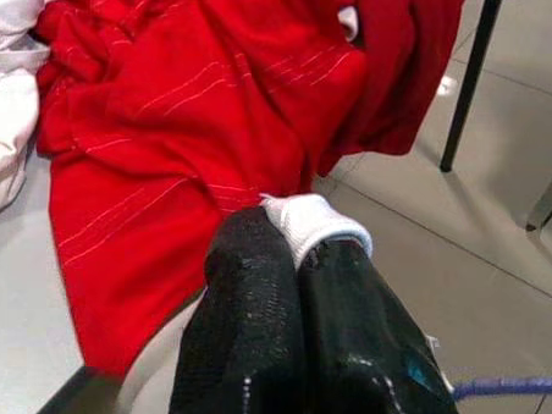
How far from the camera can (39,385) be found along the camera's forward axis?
0.871ft

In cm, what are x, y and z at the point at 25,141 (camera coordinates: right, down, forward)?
(-18.1, -4.8, 34.4)

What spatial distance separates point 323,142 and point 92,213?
0.171 m

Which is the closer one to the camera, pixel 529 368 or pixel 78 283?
pixel 78 283

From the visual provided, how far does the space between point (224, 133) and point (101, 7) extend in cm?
17.8

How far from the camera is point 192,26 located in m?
0.354

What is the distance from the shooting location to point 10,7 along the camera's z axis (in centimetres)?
37.7

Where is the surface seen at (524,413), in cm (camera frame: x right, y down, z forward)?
(44.3, 36.9, 91.8)

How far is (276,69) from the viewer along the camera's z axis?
1.112 ft

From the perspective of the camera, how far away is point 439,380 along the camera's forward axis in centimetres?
6.5

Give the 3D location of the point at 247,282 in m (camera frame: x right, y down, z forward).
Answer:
(-0.004, 0.011, 0.070)

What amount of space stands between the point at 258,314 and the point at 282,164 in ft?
0.917

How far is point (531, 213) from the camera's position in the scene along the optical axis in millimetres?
1123

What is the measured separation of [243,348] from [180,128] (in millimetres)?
284

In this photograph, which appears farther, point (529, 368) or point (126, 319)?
point (529, 368)

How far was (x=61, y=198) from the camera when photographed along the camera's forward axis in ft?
1.078

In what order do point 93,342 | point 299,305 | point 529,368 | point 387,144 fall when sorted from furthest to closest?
1. point 529,368
2. point 387,144
3. point 93,342
4. point 299,305

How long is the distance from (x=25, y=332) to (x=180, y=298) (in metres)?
0.094

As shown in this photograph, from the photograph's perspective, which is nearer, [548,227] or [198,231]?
[198,231]

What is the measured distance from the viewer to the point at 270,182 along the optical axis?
13.03 inches

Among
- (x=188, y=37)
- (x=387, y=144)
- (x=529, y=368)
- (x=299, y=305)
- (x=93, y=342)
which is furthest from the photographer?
(x=529, y=368)

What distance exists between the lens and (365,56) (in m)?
0.392

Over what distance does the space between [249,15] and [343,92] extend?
88 mm
